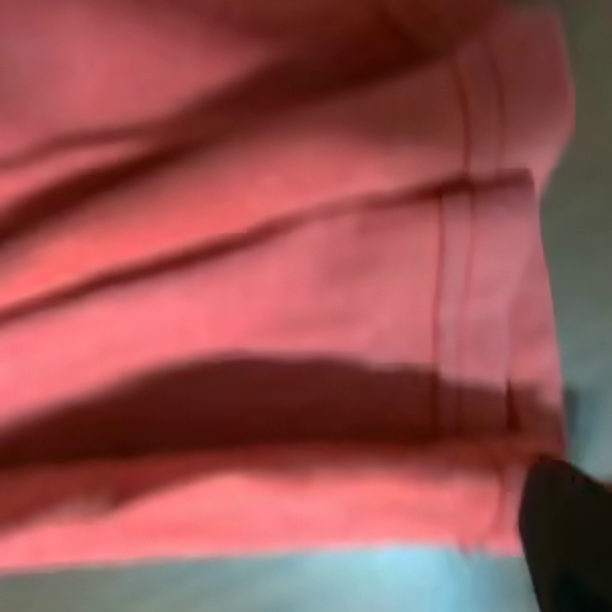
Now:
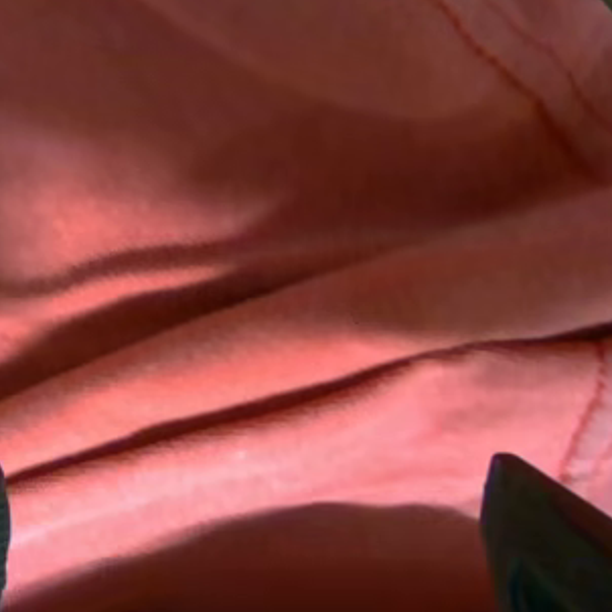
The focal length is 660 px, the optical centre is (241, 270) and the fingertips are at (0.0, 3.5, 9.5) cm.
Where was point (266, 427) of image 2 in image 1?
[191, 275]
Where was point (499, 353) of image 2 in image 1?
[365, 207]
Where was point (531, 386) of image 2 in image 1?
[389, 231]
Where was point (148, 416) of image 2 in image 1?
[94, 263]
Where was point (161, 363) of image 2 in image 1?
[104, 216]
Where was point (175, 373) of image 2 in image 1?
[115, 225]
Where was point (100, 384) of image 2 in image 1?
[56, 234]
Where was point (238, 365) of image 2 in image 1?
[165, 218]
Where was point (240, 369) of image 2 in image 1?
[167, 222]
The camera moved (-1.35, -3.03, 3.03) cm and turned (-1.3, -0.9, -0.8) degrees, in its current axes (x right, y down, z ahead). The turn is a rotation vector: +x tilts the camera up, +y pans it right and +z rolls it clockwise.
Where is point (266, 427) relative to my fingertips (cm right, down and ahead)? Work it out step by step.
In image 1: (191, 275)
Lens distortion: small
Corrected for the turn = (191, 275) rotated by (1.3, 0.9, 0.8) degrees = (201, 259)
Parallax in y = 259 - 427 = -168 px
Pixels from centre = 259 - 270 = -11 px
Depth = (focal length × move down - pixels from centre × move ahead) / parallax = (660 × (-3.03) - (-11) × 3.03) / (-168) = (-1999.8 - (-33.33)) / (-168) = -1966.47 / (-168) = 11.7 cm
Right of the camera = (x - centre x) × depth / focal length = (266 - 241) × 11.7 / 660 = 0.4 cm
Down from the camera = (y - centre y) × depth / focal length = (427 - 270) × 11.7 / 660 = 2.8 cm
From the fingertips = (right, down, depth) - fingertips = (0.4, 2.8, 11.7) - (0.0, 3.5, 9.5) = (0.4, -0.7, 2.2) cm
If I closed now, would that point be between the fingertips? no
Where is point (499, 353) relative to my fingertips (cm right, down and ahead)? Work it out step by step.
In image 1: (365, 207)
Lens distortion: small
Corrected for the turn = (365, 207) rotated by (1.3, 0.9, 0.8) degrees = (377, 193)
Parallax in y = 193 - 353 = -160 px
Pixels from centre = 193 - 270 = -77 px
Depth = (focal length × move down - pixels from centre × move ahead) / parallax = (660 × (-3.03) - (-77) × 3.03) / (-160) = (-1999.8 - (-233.31)) / (-160) = -1766.49 / (-160) = 11.0 cm
Right of the camera = (x - centre x) × depth / focal length = (499 - 241) × 11.0 / 660 = 4.3 cm
Down from the camera = (y - centre y) × depth / focal length = (353 - 270) × 11.0 / 660 = 1.4 cm
From the fingertips = (right, down, depth) - fingertips = (4.3, 1.4, 11.0) - (0.0, 3.5, 9.5) = (4.3, -2.1, 1.5) cm
If I closed now, would that point be between the fingertips? no
